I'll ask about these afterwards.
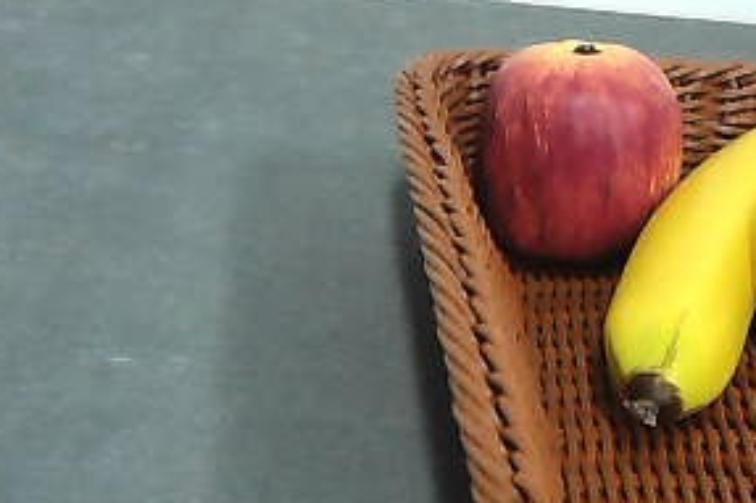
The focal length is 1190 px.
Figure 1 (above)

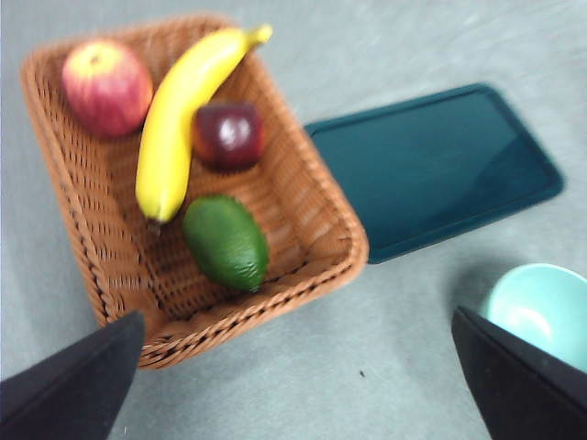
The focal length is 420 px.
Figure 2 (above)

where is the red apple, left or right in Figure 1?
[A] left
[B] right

B

